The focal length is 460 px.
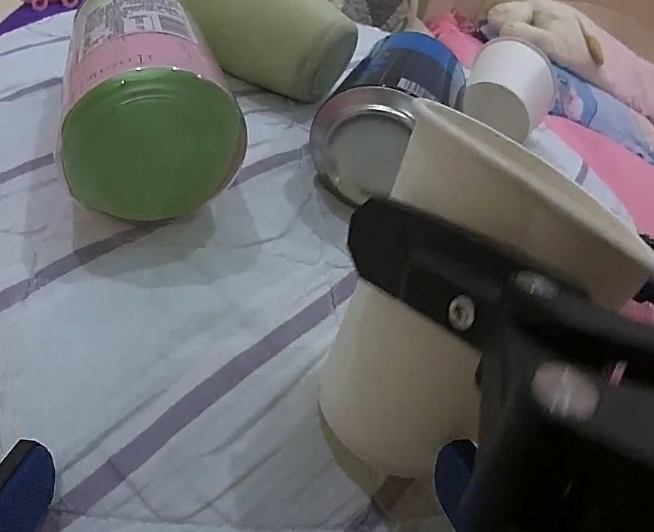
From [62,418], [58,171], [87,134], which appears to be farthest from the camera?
[58,171]

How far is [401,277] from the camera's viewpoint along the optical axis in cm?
9.0

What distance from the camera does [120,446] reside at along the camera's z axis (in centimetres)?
11.0

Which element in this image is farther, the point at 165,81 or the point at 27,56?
the point at 27,56

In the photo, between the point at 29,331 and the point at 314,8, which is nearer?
the point at 29,331

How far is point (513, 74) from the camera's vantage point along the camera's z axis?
28.7 centimetres

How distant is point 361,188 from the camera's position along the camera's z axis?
8.12 inches

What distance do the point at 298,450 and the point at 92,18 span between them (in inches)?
7.53

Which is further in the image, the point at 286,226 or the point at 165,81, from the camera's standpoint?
the point at 286,226

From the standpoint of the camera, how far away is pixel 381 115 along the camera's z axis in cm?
18.2

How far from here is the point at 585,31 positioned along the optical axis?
3.271 ft

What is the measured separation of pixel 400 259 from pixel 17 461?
9.4cm

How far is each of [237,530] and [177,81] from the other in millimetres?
133

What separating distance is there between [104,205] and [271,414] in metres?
0.095

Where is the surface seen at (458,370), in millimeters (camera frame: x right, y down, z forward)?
(29, 22, 97)

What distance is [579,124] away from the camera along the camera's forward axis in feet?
3.163

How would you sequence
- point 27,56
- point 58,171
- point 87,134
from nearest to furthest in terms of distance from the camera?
point 87,134 < point 58,171 < point 27,56

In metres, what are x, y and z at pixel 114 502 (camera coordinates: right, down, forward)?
(-0.053, 0.061, 0.099)

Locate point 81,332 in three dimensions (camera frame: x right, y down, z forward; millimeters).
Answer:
(-75, 20, 128)

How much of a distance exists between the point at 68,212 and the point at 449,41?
1.154 metres

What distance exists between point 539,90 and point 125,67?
0.940ft

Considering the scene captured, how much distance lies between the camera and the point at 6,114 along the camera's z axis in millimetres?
187

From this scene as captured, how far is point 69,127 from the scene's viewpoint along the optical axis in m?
0.126
